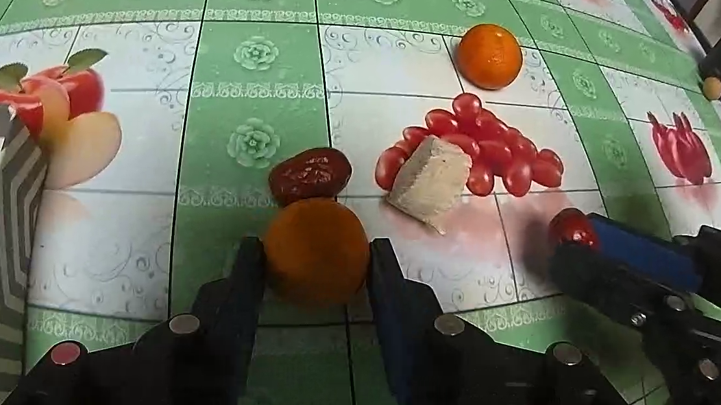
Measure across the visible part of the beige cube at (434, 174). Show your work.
Real span ~ 2.9 cm
Endpoints: (413, 218), (450, 143)
Apparent span = sqrt((450 - 413)**2 + (218 - 143)**2) = 84 px
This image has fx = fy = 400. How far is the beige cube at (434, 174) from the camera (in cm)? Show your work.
Distance from the camera = focal length * real span / apparent span = 400 * 2.9 / 84 = 13.8 cm
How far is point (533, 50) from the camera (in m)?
0.21
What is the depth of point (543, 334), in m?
0.13
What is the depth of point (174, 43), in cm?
17.8
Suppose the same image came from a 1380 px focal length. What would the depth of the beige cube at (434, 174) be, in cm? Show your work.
Distance from the camera = focal length * real span / apparent span = 1380 * 2.9 / 84 = 47.6 cm
